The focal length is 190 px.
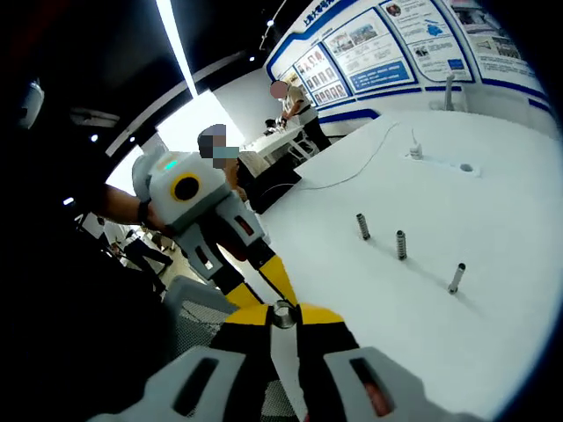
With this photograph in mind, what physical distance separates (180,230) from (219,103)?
16.099 feet

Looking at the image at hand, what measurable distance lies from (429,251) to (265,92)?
5.27 metres

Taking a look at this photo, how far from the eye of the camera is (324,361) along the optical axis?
0.05 m

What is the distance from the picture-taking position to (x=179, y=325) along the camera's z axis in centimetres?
22.2

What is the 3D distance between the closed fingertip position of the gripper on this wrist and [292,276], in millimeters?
240

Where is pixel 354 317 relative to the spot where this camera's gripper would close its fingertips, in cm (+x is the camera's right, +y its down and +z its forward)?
(9.6, 8.4, 10.3)

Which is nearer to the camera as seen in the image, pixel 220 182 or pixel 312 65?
pixel 220 182

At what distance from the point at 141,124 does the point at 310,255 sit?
453.7 cm

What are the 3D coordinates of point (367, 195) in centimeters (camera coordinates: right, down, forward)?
(20.6, -5.6, 43.1)

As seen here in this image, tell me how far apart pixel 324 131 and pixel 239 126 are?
210.0 centimetres

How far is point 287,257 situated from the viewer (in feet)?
1.35

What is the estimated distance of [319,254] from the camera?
1.205ft

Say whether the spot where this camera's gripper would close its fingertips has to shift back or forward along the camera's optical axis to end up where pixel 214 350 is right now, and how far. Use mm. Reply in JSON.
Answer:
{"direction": "back", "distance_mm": 74}

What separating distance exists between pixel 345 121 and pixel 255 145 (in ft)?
5.64

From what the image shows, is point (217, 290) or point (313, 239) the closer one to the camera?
point (217, 290)

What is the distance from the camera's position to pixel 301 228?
47.4 cm

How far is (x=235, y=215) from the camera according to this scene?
17.3 centimetres

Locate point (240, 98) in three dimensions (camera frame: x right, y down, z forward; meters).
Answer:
(-1.154, -3.123, 3.992)

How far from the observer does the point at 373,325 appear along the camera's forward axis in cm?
20.2

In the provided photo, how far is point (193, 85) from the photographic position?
2.53m

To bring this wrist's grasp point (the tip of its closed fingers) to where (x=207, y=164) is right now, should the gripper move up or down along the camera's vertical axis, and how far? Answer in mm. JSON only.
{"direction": "up", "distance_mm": 106}

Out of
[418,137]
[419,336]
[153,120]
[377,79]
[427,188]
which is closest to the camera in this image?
[419,336]

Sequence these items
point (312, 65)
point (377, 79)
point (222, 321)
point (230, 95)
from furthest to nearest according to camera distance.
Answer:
point (230, 95), point (312, 65), point (377, 79), point (222, 321)

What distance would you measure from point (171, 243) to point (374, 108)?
183.78 inches

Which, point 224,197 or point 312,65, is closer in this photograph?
point 224,197

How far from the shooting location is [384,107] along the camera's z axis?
1988 millimetres

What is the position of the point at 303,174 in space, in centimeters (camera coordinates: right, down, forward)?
(7.6, -18.2, 75.8)
